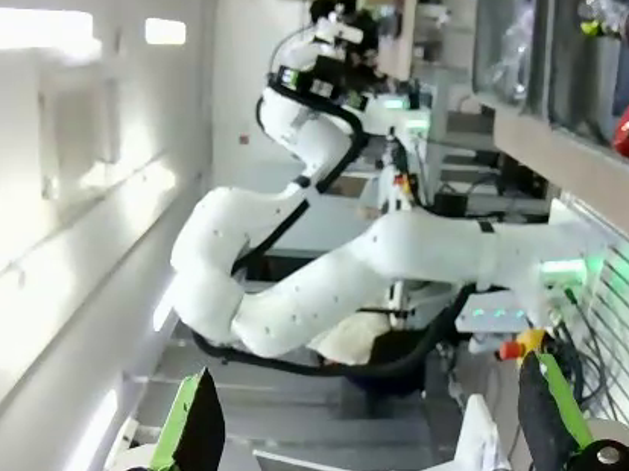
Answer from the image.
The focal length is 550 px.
Is point 465,173 more remote from the camera than point 336,49? (Y/N)
Y

I'm trying to figure out if point 249,169 or point 541,178 is closer to the camera. Which?
That's point 541,178.

Is it more than 52 centimetres from the camera to point 400,274? (Y/N)
Y

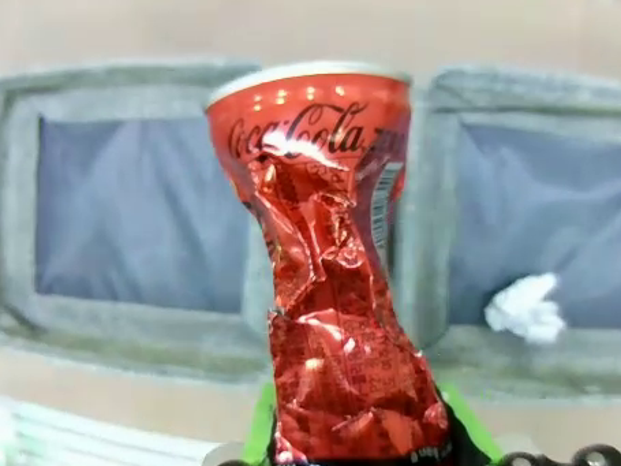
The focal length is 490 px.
Is point 287,353 more remote from the camera than point 202,298? (Y/N)
N

I'm trying to figure out if the dented red can near 335,323 or point 58,52 is closer to the camera. Which?
That's the dented red can near 335,323.

Is it more than 18 centimetres from the camera to point 552,222? (Y/N)
Y

